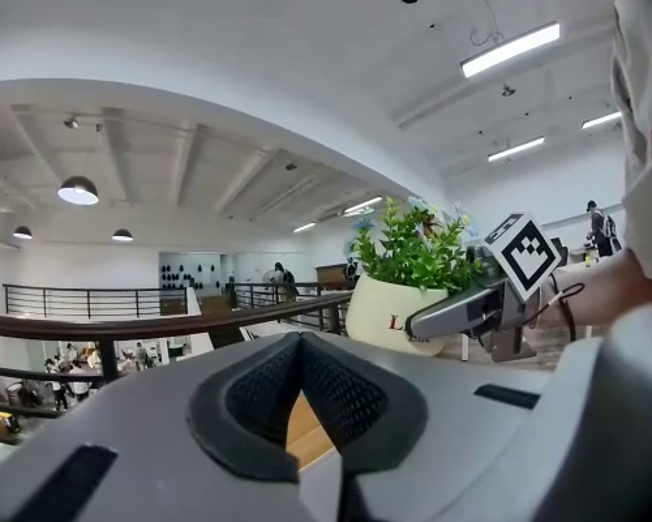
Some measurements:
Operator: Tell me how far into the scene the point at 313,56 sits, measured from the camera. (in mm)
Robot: Approximately 1478 millimeters.
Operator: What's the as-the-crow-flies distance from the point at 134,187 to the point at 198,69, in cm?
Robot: Approximately 496.1 centimeters.
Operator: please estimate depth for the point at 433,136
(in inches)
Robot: Approximately 129.1 inches.
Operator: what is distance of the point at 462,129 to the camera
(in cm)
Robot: Approximately 309.7 centimeters.
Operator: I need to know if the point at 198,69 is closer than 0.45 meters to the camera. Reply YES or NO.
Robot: NO.
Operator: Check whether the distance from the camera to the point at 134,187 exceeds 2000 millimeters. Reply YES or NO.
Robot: YES.
